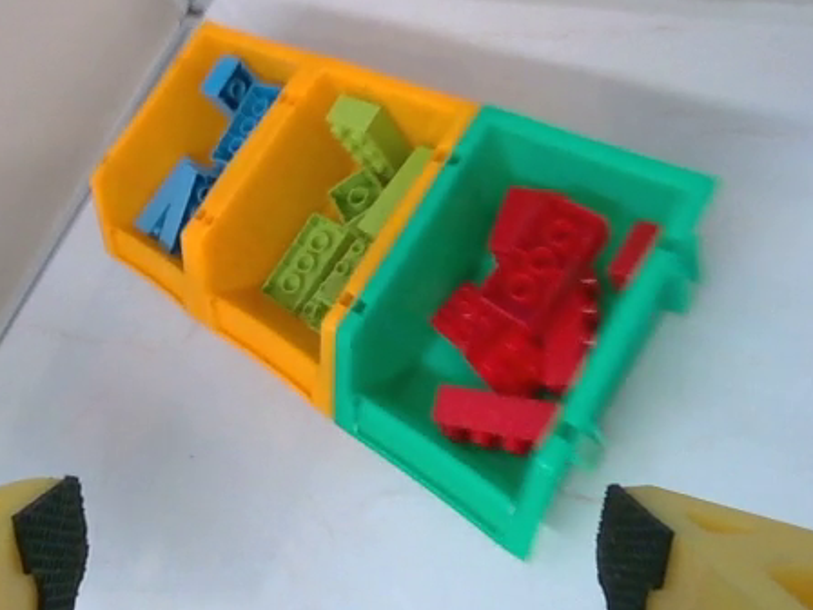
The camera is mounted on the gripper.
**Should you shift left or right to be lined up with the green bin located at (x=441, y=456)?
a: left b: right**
b

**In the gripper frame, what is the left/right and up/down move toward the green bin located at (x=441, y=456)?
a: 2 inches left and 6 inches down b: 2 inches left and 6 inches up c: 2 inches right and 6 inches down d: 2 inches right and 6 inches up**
c

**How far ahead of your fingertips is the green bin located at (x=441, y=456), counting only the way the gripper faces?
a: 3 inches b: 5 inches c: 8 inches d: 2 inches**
c

